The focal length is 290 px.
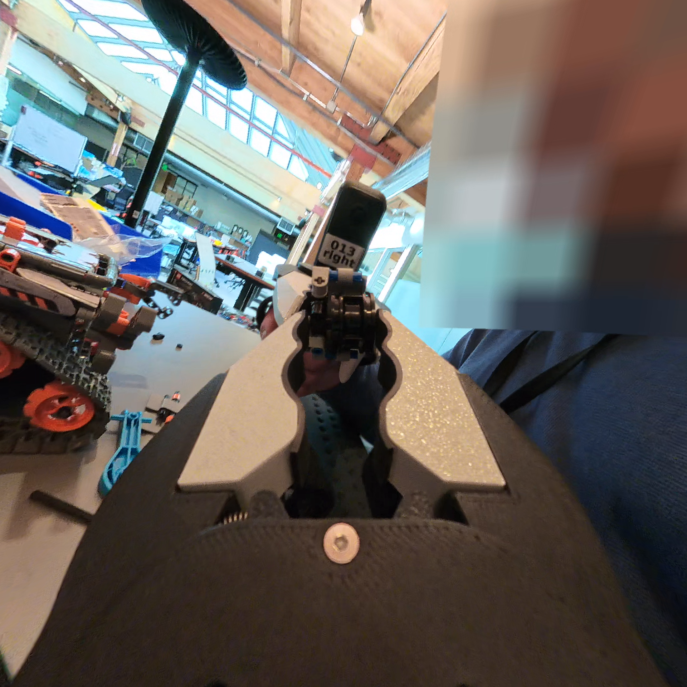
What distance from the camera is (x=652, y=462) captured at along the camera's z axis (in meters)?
0.167

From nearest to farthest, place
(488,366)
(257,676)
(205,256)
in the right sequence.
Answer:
(257,676)
(488,366)
(205,256)

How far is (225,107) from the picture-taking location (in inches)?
194.47

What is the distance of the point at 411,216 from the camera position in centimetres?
444.4

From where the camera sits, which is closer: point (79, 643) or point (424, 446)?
point (79, 643)

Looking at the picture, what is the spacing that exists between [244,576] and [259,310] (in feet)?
1.009

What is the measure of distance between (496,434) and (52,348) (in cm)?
25.4

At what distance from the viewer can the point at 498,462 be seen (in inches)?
2.61

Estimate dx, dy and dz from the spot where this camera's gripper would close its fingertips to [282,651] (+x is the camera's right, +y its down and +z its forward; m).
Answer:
(-0.008, 0.057, -0.113)

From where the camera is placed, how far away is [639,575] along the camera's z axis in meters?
0.157

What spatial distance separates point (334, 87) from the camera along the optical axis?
11.654ft

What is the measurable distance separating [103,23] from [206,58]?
18.295ft

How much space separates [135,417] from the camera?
9.26 inches

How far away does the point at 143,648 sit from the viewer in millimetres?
39

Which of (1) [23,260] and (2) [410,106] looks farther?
(2) [410,106]

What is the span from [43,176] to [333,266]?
3.170 meters

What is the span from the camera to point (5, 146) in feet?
12.956

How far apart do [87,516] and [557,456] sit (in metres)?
0.307

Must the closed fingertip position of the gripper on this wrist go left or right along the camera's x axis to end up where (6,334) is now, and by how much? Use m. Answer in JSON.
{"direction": "left", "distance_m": 0.185}

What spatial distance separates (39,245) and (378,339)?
24.9 centimetres

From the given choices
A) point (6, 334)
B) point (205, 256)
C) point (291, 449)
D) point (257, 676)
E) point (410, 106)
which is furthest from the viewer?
point (410, 106)

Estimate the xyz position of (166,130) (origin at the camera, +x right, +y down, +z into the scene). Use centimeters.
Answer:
(-75.5, -90.9, 123.0)

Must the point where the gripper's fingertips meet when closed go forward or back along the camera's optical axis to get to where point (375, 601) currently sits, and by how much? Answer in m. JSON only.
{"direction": "back", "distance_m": 0.109}

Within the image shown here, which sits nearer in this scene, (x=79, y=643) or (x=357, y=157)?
(x=79, y=643)

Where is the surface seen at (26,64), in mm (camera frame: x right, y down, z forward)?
(-5020, -4419, 4561)

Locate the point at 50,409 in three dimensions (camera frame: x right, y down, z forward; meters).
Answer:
(-0.196, 0.044, 0.193)

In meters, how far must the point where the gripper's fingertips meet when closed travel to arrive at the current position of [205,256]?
2.280
